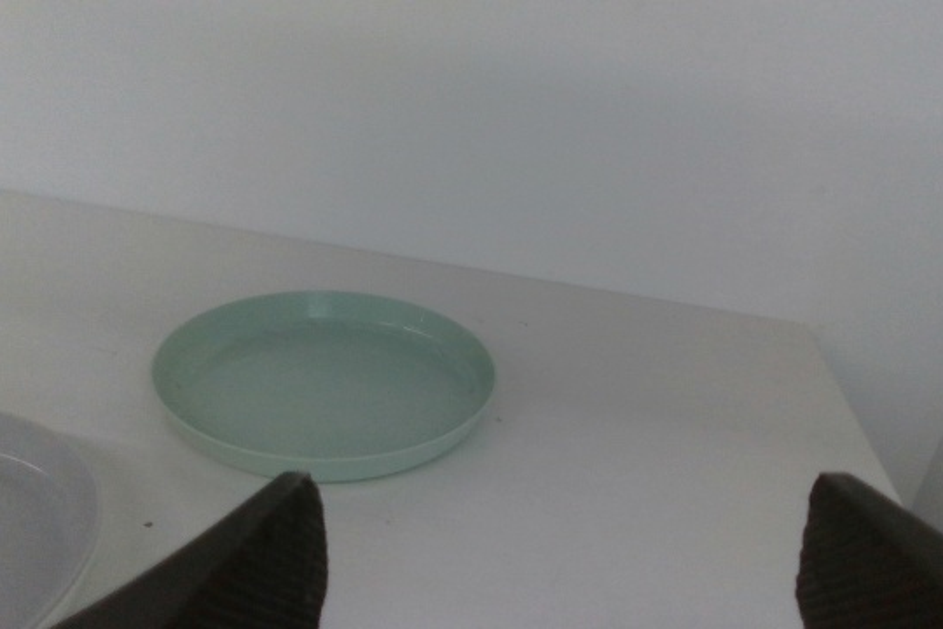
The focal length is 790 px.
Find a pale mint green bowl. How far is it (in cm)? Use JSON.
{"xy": [327, 383], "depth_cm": 45.5}
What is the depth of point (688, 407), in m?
0.490
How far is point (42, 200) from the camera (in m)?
0.662
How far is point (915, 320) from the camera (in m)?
0.626
